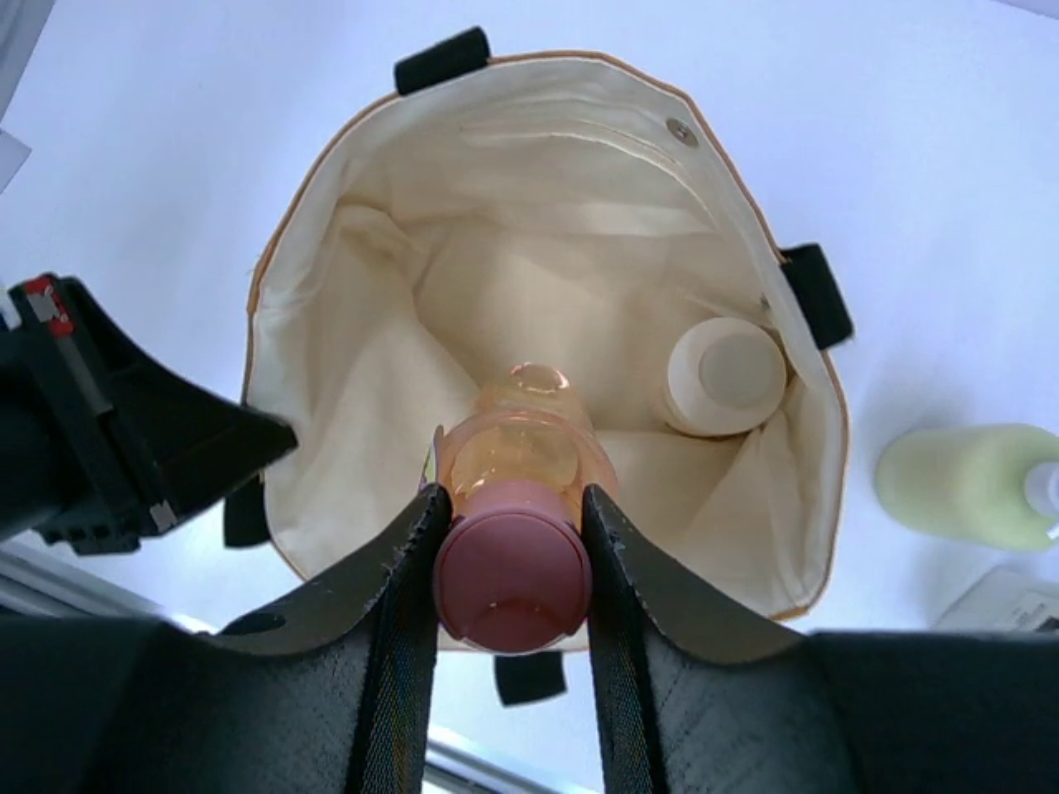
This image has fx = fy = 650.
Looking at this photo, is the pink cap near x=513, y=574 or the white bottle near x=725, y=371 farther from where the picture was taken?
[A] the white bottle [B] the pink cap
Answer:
[A] the white bottle
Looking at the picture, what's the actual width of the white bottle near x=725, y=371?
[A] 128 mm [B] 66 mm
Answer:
[B] 66 mm
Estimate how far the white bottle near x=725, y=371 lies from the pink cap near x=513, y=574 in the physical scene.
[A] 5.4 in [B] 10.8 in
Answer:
[B] 10.8 in
